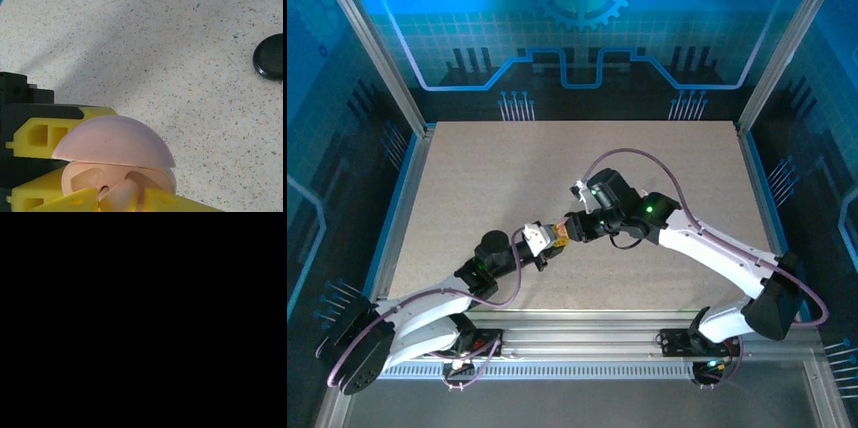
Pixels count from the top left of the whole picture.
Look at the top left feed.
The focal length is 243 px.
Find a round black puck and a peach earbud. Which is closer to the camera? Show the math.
Round black puck: pixel (282, 55), depth ≈ 23.9 cm
Peach earbud: pixel (121, 199), depth ≈ 8.8 cm
Compare the depths: 8.8 < 23.9
Closer: peach earbud
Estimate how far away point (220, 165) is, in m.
0.27
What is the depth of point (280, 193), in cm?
23.9
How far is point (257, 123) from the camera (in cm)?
25.8
